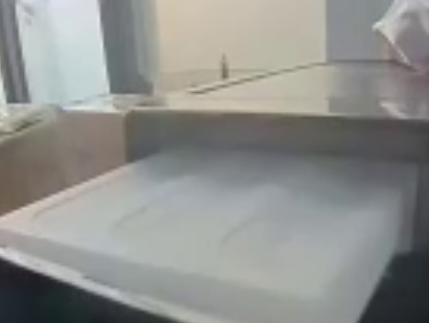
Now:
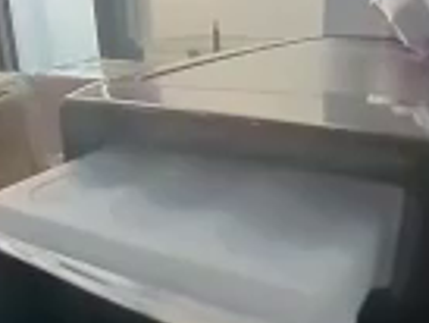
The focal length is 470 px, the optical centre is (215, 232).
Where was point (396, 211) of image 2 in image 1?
[414, 179]
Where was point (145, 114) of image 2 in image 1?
[205, 119]
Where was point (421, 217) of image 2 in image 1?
out of view
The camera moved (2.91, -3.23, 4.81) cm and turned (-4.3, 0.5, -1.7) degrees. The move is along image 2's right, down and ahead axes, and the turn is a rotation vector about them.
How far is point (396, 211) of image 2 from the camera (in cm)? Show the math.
Match in image 1: (414, 179)
Lens distortion: too large to triangulate
Depth by eye ≈ 17.4 cm
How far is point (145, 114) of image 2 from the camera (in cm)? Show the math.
Match in image 1: (205, 119)
Lens distortion: small
Without the rotation = (205, 119) rotated by (4.3, -0.5, 1.7) degrees = (205, 81)
Shift in x = 205 - 145 = 60 px
Pixels from centre = 205 - 215 = -10 px
Depth = (focal length · move right - pixels from centre · move ahead) / shift = (470 · 2.91 - (-10) · 4.81) / 60 = (1367.7 - (-48.1)) / 60 = 1415.8 / 60 = 23.6 cm
